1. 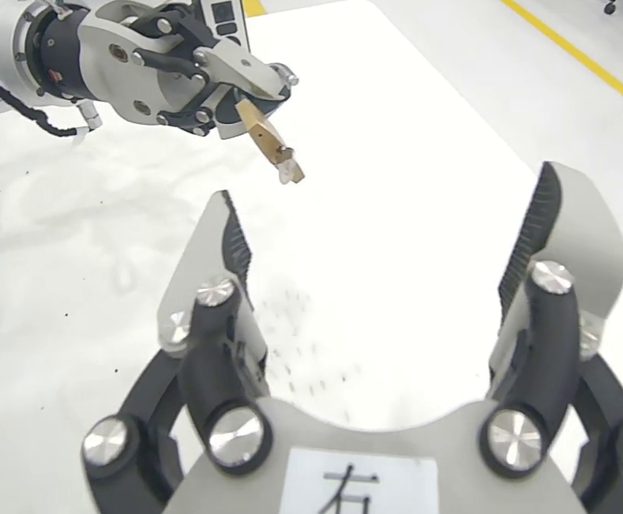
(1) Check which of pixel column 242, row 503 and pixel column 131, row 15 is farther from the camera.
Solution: That would be pixel column 131, row 15.
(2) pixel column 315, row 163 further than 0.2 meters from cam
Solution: yes
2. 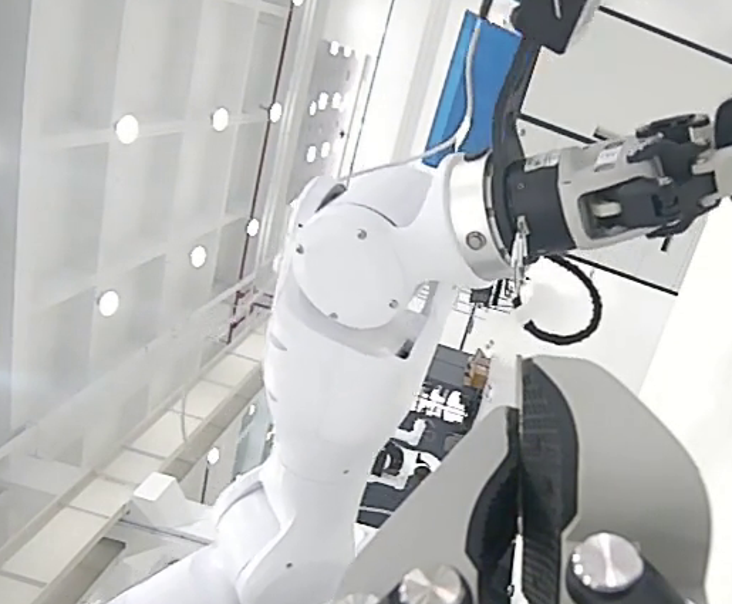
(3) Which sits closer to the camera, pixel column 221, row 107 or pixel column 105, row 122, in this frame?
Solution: Looks like pixel column 105, row 122.
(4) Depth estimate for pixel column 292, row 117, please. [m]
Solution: Estimated at 7.009 meters.
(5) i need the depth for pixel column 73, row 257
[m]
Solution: Close to 5.020 meters.
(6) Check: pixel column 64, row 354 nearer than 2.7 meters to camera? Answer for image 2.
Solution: no
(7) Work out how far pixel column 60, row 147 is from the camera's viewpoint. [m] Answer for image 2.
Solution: Maybe 4.698 meters.
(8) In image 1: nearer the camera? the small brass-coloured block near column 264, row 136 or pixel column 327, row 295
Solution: The small brass-coloured block near column 264, row 136.
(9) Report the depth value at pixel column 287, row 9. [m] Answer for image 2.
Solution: The depth is 6.881 meters.
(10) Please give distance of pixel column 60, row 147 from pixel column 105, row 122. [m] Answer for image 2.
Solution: About 0.450 meters, straight-line.
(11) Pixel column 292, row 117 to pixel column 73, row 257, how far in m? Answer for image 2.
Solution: Roughly 2.795 meters in a straight line.
